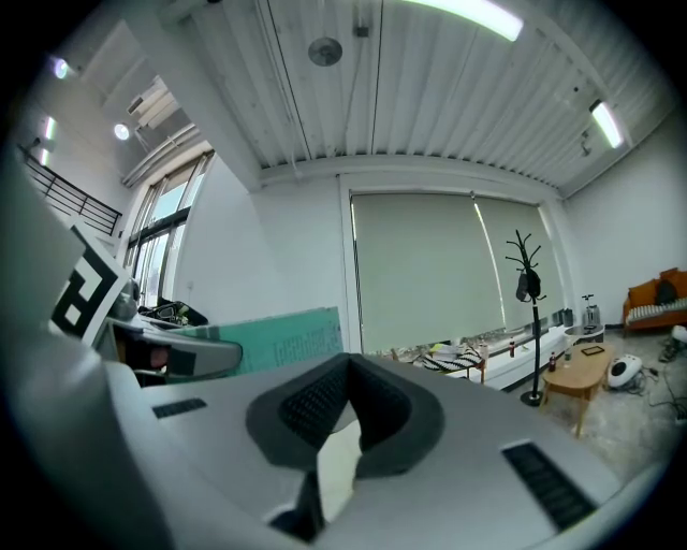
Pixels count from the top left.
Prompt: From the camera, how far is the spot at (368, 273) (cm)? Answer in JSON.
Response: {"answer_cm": 170.8}

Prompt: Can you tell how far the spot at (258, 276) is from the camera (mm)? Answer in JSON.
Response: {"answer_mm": 1563}

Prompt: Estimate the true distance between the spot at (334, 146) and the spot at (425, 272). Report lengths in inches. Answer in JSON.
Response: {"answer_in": 70.4}

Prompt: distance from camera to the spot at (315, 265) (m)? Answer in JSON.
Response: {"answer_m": 1.567}

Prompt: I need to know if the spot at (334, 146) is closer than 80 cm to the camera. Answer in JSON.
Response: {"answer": false}

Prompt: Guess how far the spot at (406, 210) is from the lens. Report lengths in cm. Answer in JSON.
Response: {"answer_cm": 185.9}

